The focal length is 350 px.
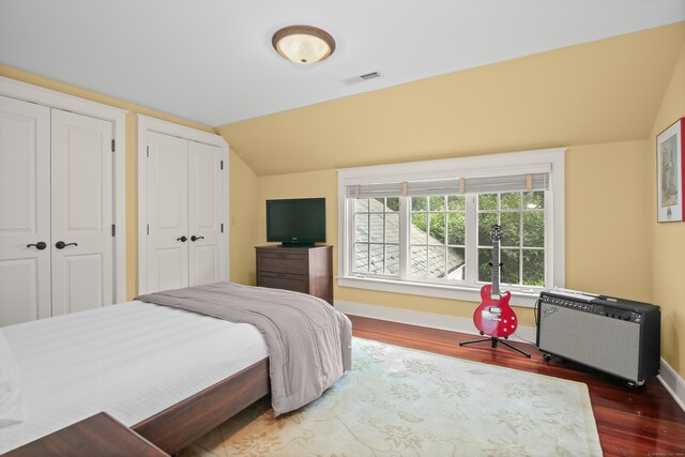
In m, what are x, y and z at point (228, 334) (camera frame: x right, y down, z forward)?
(-0.61, 0.57, 1.88)

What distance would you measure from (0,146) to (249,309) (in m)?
2.52

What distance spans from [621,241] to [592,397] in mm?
1418

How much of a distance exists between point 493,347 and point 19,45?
4.46 m

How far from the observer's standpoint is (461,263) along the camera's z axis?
3.80m

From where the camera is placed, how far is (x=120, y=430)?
3.06 ft

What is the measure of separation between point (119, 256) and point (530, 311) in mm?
4092

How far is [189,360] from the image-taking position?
1.61 meters

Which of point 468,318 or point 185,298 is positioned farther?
point 468,318

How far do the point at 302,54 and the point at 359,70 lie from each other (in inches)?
24.1

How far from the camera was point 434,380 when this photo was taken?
8.18ft

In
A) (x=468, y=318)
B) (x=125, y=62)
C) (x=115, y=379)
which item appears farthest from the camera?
(x=468, y=318)

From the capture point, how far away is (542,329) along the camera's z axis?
9.52ft

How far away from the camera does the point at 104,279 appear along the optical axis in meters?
3.44

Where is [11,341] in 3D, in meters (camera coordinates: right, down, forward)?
(-1.65, 0.57, 1.73)

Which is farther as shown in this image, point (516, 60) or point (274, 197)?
point (274, 197)

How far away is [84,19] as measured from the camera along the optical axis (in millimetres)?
2176

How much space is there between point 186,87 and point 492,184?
10.1 feet

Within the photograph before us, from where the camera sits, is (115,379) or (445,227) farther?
(445,227)

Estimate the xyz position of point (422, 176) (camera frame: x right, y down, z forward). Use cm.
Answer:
(89, -58, 386)

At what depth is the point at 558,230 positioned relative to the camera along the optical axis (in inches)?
126

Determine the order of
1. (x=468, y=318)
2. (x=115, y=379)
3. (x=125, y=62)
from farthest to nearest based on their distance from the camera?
(x=468, y=318) > (x=125, y=62) > (x=115, y=379)

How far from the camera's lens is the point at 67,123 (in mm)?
3174
